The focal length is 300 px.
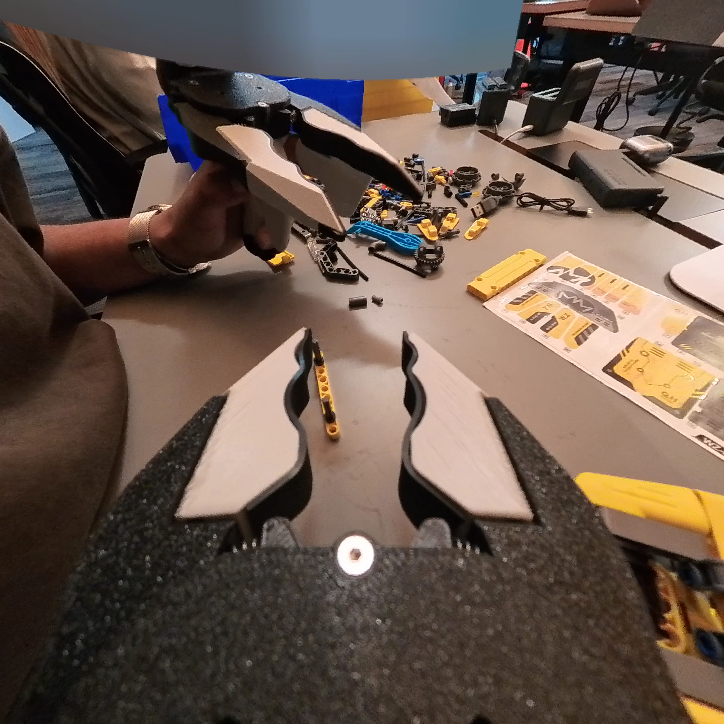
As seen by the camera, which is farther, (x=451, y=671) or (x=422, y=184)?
(x=422, y=184)

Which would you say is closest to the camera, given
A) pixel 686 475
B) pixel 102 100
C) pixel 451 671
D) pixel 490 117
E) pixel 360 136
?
pixel 451 671

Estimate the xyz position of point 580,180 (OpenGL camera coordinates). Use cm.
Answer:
(29.2, 24.2, -40.5)

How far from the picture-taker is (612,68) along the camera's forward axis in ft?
11.133

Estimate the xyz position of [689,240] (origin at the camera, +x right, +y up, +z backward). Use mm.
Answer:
(338, 125, -313)

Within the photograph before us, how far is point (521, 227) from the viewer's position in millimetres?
346

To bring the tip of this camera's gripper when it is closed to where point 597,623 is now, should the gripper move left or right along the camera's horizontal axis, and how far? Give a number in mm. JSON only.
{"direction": "right", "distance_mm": 37}

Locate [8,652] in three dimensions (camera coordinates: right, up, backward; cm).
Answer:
(-15.2, -12.5, -13.1)

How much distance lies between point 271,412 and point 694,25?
0.417m

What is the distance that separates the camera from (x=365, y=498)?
6.83 inches

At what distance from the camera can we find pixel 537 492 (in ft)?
0.217

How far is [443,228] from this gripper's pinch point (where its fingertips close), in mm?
249

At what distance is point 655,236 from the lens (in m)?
0.322

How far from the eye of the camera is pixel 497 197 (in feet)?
1.197

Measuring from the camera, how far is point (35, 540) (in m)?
0.139

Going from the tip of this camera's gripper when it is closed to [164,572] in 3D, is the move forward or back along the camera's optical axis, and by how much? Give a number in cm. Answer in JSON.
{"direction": "back", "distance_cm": 10.0}

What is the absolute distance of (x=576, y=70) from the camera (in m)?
0.445

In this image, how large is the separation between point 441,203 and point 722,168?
2476mm

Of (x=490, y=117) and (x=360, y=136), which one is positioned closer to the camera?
(x=360, y=136)

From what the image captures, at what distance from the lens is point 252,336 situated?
257 mm

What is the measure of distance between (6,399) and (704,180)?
2.370 ft

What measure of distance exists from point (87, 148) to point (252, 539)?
1.171 metres

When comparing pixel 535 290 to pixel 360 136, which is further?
pixel 535 290

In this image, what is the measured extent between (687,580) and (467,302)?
218 millimetres

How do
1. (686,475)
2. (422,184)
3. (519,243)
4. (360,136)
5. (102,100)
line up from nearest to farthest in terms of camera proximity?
(686,475)
(360,136)
(519,243)
(422,184)
(102,100)

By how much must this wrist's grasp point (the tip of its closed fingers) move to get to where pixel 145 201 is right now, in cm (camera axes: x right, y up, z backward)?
(-30.6, 21.3, -27.7)

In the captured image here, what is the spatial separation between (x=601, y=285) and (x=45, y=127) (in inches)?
47.98
